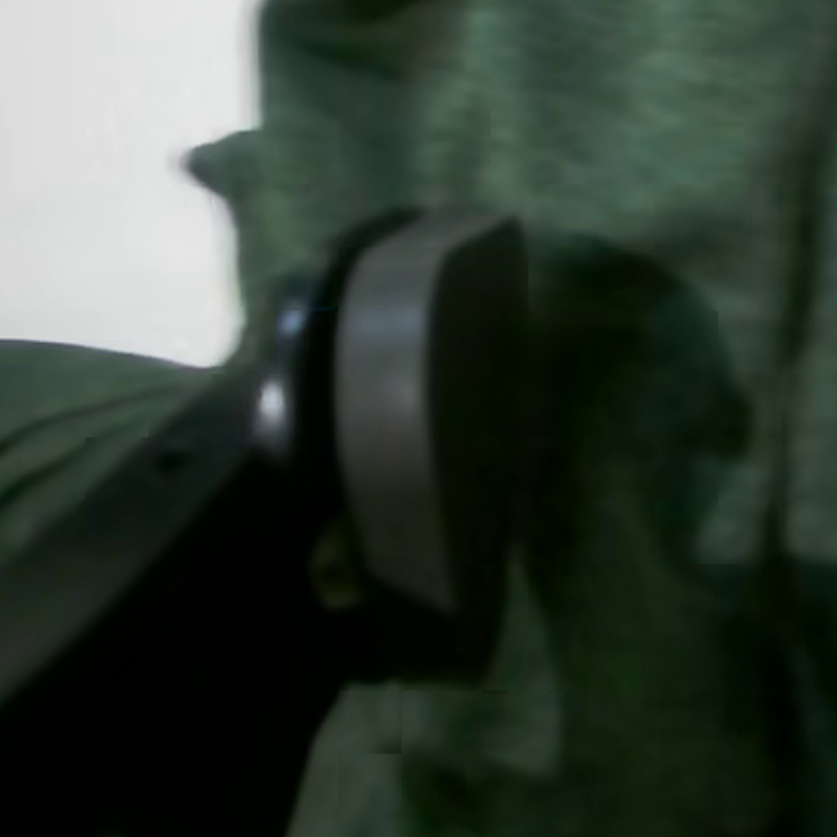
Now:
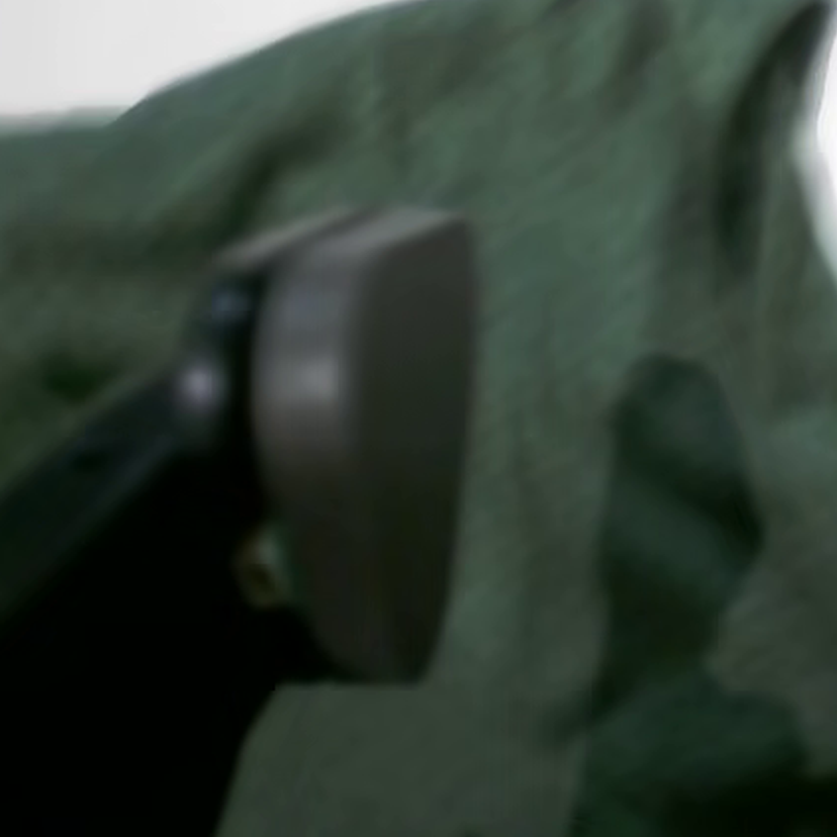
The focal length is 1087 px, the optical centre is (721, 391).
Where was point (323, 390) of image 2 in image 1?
moved
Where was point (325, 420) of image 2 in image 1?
on the gripper
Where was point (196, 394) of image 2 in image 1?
on the gripper
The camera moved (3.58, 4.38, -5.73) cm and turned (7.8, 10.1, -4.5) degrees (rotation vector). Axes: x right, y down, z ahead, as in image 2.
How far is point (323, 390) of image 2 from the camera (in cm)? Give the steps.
In image 1: it moved, so can't triangulate
Depth by eye ≈ 7.9 cm
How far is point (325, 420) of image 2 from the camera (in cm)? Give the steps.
In image 1: it moves with the camera, so can't triangulate
Depth by eye ≈ 7.9 cm
